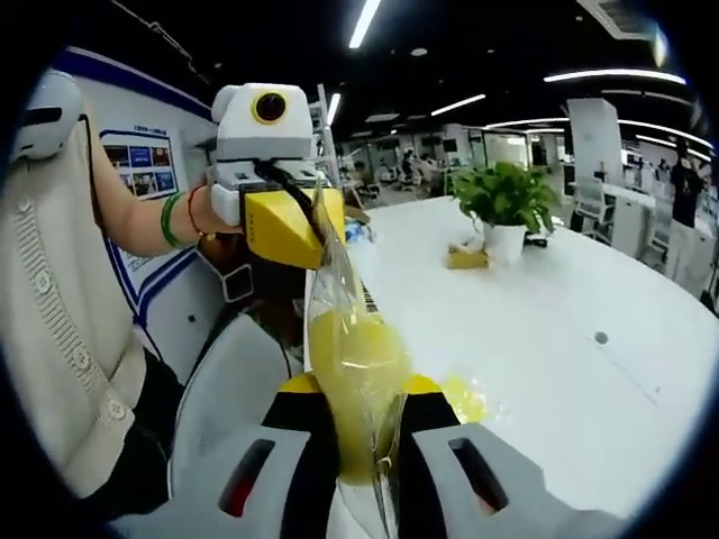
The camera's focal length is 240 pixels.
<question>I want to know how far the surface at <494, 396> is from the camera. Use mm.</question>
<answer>~295 millimeters</answer>
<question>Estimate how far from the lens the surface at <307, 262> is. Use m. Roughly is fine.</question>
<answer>~0.09 meters</answer>
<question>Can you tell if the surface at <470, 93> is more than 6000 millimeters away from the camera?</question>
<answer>no</answer>
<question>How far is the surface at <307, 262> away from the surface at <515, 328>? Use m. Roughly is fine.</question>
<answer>~0.50 meters</answer>
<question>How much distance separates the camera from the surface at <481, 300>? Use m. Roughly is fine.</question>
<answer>~0.54 meters</answer>
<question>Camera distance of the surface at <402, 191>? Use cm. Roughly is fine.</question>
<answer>~535 centimeters</answer>
